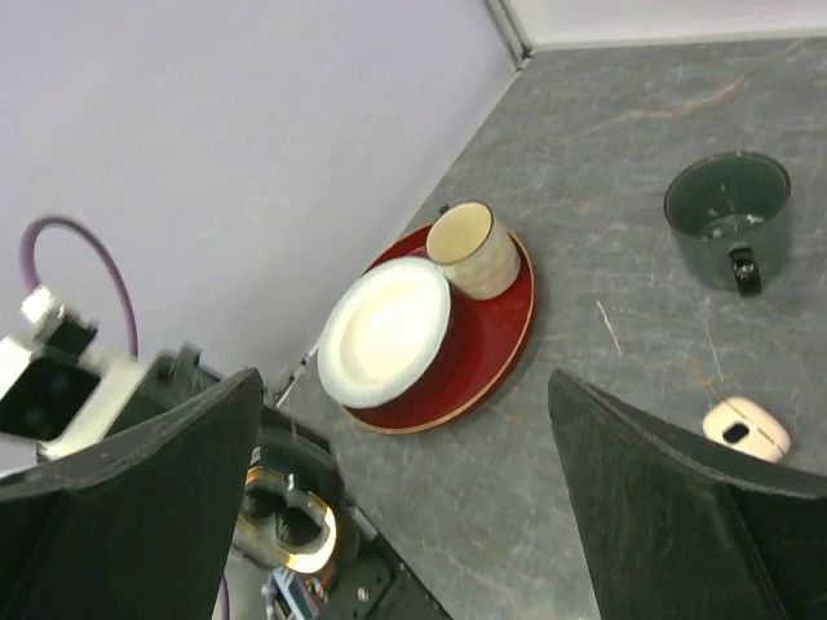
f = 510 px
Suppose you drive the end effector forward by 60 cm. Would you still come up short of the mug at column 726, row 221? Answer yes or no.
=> no
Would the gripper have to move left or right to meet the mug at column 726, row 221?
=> right
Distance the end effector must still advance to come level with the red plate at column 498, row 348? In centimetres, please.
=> 25.5
